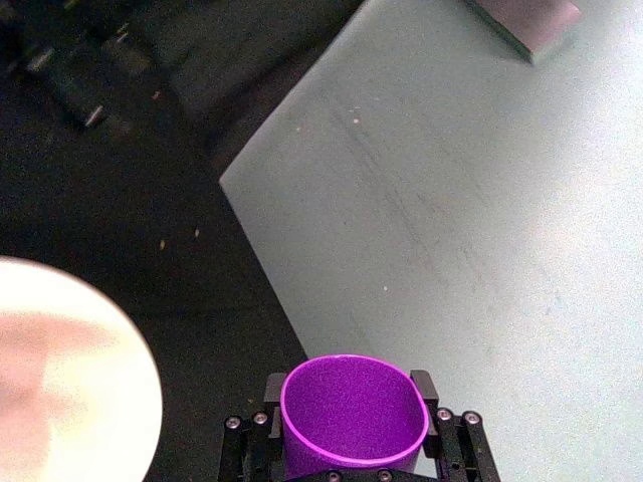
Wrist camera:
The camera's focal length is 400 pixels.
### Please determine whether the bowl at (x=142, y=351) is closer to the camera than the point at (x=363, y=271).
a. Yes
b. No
a.

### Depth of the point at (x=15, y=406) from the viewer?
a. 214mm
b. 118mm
a.

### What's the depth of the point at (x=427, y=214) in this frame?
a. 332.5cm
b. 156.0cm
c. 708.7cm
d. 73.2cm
d.

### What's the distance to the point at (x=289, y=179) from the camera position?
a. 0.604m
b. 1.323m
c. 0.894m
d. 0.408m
c.

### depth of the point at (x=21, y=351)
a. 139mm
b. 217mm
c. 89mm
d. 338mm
b.

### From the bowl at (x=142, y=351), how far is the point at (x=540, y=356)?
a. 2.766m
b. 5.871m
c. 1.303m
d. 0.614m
d.

